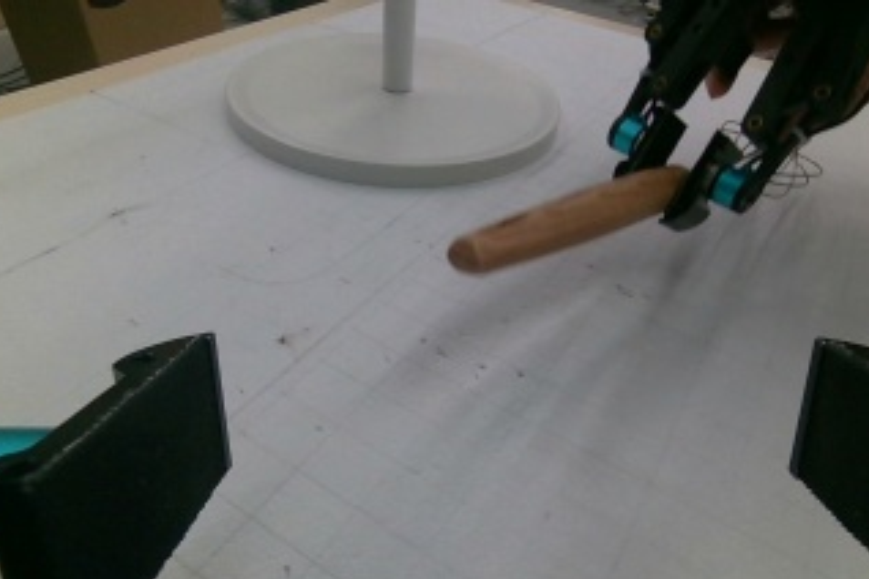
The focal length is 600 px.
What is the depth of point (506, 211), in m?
0.306
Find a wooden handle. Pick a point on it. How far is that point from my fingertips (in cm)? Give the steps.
Where the fingertips would meet: pixel (501, 367), depth ≈ 11.4 cm
Wooden handle: pixel (586, 214), depth ≈ 21.8 cm
Ahead = object depth - fingertip depth = 21.8 - 11.4 = 10.4 cm
Right of the fingertips ≈ 4.0 cm
Down from the fingertips ≈ -4.9 cm
Distance = √(ahead² + right² + down²) = √(10.4² + 4.0² + (-4.9)²) = 12.2 cm
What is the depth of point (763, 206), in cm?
34.2
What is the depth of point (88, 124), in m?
0.335
